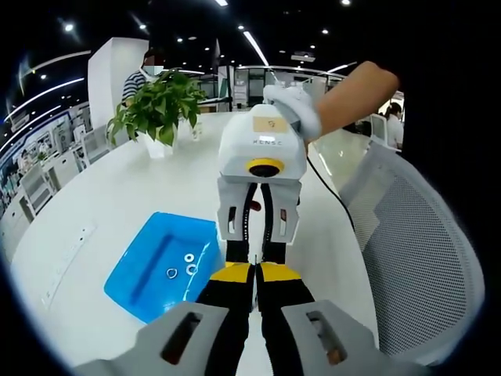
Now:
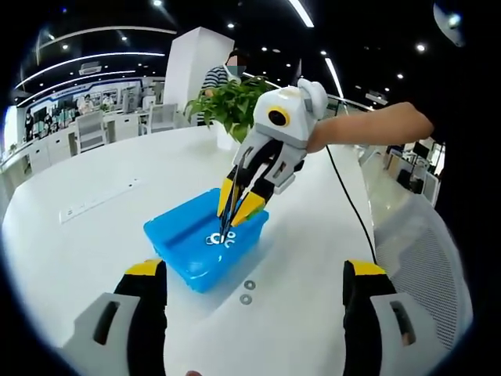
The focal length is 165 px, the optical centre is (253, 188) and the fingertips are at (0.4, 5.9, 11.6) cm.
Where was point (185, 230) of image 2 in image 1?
[143, 271]
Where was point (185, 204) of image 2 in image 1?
[136, 240]
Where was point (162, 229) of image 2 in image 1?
[123, 281]
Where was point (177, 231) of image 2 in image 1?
[138, 275]
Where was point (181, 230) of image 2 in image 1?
[142, 271]
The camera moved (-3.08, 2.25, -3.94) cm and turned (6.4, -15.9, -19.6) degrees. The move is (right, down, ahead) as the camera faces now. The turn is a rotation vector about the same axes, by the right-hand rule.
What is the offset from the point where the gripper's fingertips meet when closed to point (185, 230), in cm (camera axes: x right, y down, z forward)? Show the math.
Same point in image 1: (143, 271)
Lens distortion: too large to triangulate
Depth by eye ≈ 26.5 cm
Right of the camera ≈ -12.0 cm
Down from the camera ≈ 7.4 cm
From the fingertips = (right, down, depth) − fingertips = (-12.0, 7.4, 26.5) − (0.4, 5.9, 11.6) = (-12.4, 1.5, 14.9) cm
Between the fingers? no
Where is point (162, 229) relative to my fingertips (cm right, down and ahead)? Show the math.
Same point in image 1: (123, 281)
Lens distortion: too large to triangulate
Depth by eye ≈ 22.5 cm
Right of the camera ≈ -14.3 cm
Down from the camera ≈ 6.5 cm
From the fingertips = (right, down, depth) − fingertips = (-14.3, 6.5, 22.5) − (0.4, 5.9, 11.6) = (-14.7, 0.6, 10.9) cm
Between the fingers? no
